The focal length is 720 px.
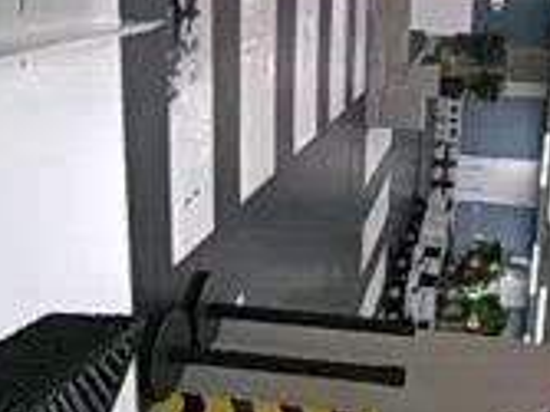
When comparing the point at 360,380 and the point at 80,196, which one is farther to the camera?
the point at 360,380

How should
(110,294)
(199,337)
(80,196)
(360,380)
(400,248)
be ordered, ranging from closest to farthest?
(80,196) < (110,294) < (360,380) < (199,337) < (400,248)

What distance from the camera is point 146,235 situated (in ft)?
8.282

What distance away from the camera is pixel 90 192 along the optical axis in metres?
0.659

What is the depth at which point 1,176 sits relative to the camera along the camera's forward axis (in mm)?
543

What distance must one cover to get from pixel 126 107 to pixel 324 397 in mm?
1346

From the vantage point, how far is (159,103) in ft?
8.164

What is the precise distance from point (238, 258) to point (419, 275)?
673.2cm

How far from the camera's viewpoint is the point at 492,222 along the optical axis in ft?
45.691

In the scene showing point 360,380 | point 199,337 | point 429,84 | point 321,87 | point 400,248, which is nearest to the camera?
point 360,380

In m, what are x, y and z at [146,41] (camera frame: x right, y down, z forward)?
(-0.401, -0.533, 2.350)

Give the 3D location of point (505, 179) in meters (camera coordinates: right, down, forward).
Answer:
(4.628, -0.514, 13.834)

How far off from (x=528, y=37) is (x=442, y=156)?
2.909 m

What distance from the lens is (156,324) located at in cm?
267.8

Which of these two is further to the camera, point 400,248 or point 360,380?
point 400,248

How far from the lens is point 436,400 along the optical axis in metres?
2.794

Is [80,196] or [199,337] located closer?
[80,196]

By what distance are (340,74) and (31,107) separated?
16.129 ft

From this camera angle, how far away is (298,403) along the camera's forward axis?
2.819m

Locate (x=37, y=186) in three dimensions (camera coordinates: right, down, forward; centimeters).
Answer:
(-17.7, -1.7, 58.2)

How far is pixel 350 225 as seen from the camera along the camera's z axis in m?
6.475

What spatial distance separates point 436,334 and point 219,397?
41.99 inches

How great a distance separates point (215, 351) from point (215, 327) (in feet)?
1.755
